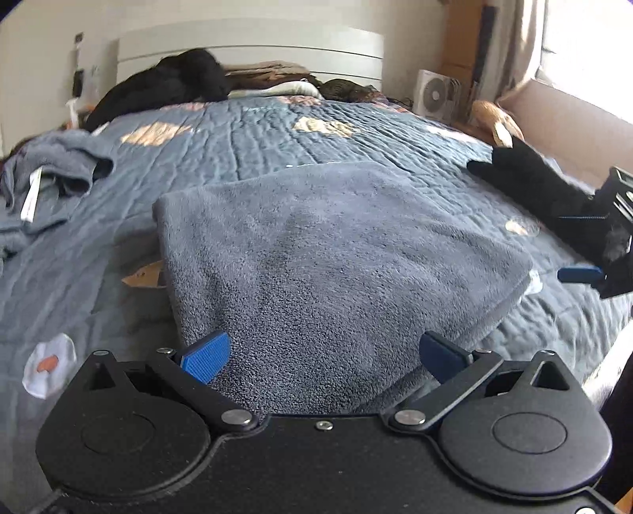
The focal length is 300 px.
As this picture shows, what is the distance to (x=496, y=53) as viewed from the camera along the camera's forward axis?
1.302 m

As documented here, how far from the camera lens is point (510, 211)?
491 millimetres

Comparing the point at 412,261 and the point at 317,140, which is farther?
the point at 317,140

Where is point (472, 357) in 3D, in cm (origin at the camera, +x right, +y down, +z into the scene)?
(5.5, 3.6, 9.6)

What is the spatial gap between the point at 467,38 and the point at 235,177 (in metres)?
2.068

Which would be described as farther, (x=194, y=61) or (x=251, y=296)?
(x=194, y=61)

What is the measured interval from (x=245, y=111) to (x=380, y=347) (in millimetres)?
1059

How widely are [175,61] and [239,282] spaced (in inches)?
60.52

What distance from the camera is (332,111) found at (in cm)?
109.6

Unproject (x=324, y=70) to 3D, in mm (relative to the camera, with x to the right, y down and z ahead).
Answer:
(3, -1186, 1577)

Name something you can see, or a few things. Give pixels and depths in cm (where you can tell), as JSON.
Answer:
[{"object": "bed", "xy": [277, 135], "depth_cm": 73.4}, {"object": "white tag", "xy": [31, 193]}, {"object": "crumpled towel", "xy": [52, 171]}]

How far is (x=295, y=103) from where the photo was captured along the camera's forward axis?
3.937 feet

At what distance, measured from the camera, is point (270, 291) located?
0.204 meters

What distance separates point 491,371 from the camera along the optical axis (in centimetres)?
7.5

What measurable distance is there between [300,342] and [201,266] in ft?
0.348

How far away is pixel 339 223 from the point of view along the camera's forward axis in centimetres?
28.3

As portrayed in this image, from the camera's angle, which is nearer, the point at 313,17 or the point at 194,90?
the point at 194,90

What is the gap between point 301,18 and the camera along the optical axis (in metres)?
1.352
